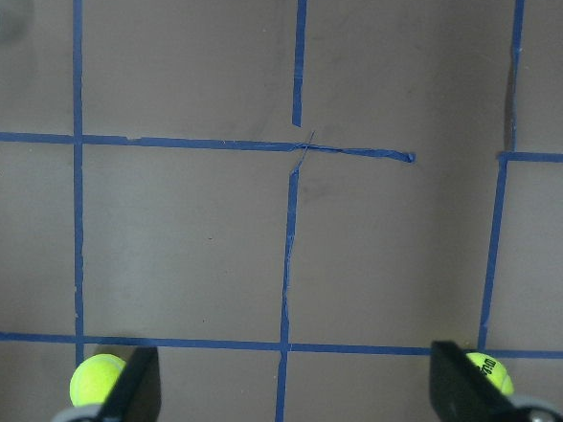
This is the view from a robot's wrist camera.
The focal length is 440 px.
<question>For the fingers to point straight at the yellow-green tennis ball near 489,366, how much horizontal and vertical travel is needed (inches)?</question>
<answer>Right: 9.7 in, down: 6.8 in</answer>
<question>In gripper-forward terms, how far away is the yellow-green tennis ball near 489,366 from the tips (inches)?</question>
<answer>12.8 in</answer>
